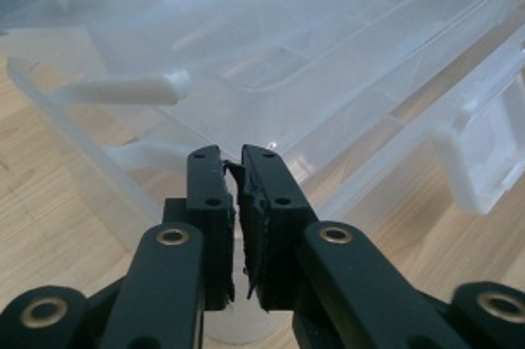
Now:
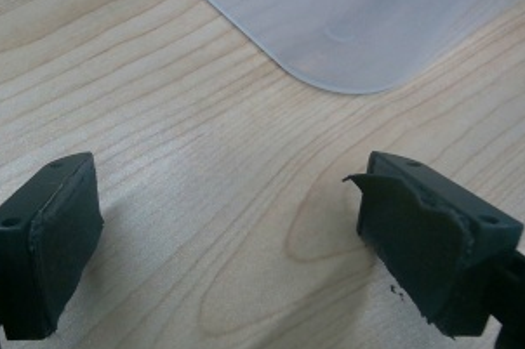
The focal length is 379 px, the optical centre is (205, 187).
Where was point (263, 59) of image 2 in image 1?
hidden
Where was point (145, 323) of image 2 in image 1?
out of view
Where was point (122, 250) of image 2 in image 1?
out of view
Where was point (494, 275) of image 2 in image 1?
on the gripper
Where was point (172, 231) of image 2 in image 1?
out of view
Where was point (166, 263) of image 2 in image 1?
out of view
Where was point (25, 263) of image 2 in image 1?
on the gripper
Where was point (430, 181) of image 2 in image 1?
on the gripper
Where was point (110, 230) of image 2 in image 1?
out of view
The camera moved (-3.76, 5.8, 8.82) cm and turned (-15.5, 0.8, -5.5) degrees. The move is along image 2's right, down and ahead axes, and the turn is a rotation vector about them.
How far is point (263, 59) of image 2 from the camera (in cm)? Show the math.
In image 1: hidden, so can't triangulate
Depth: about 13.1 cm
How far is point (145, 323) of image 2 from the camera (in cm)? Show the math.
In image 1: out of view, so can't triangulate
Depth: about 9.6 cm
